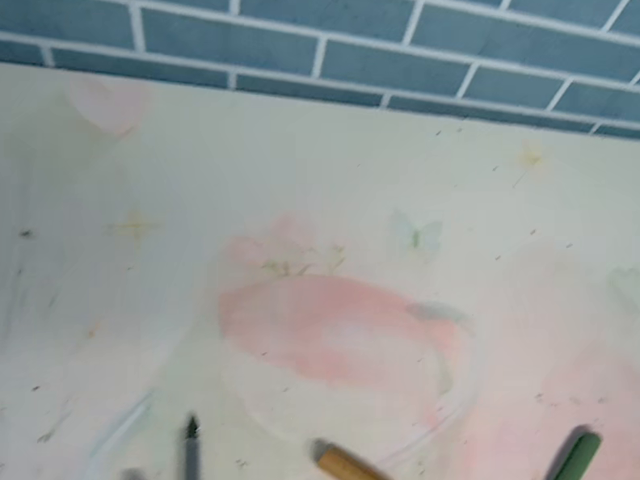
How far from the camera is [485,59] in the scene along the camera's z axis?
0.46 meters

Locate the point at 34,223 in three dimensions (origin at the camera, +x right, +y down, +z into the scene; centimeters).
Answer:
(-17.1, -0.4, 37.3)

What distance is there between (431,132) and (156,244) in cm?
23.9

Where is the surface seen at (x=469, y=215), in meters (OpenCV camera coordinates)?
(0.123, -0.016, 0.439)

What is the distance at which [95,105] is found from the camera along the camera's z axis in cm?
42.7

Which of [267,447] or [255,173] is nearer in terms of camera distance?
[267,447]

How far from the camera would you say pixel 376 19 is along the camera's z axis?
42.5 centimetres

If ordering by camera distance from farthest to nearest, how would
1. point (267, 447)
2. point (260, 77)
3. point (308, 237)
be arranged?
point (260, 77)
point (308, 237)
point (267, 447)

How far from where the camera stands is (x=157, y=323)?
1.151ft

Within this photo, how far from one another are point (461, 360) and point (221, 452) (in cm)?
17.2

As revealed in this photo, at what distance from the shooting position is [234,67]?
454mm

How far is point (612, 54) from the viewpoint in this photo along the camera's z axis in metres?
0.46

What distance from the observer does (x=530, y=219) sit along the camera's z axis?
44.9cm

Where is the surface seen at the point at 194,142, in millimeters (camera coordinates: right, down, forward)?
(-85, -59, 425)

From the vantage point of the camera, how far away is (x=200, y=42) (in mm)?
435

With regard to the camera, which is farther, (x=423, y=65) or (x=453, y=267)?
(x=423, y=65)

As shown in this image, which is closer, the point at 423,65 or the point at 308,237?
the point at 308,237

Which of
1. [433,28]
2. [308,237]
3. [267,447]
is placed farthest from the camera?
[433,28]

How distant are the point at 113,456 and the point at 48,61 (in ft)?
0.88

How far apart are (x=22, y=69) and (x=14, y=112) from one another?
1.39 inches

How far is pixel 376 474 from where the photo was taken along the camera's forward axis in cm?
31.2

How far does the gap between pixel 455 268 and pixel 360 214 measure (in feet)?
0.27

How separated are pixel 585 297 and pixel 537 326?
0.06 meters
